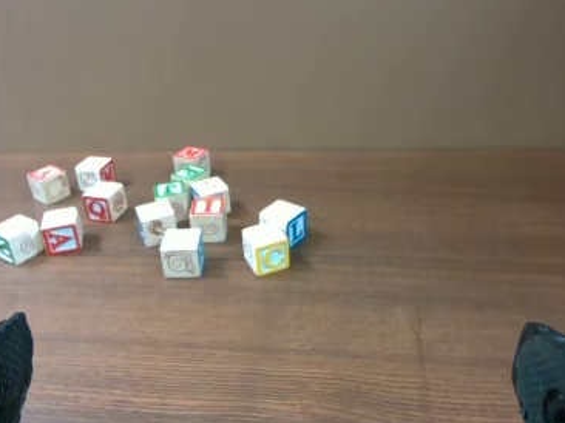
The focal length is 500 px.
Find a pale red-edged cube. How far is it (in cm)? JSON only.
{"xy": [104, 196], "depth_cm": 48.7}
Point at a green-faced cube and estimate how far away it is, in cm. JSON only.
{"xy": [170, 192], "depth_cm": 48.5}
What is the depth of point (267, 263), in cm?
40.8
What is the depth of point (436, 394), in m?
0.299
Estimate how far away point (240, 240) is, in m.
0.457
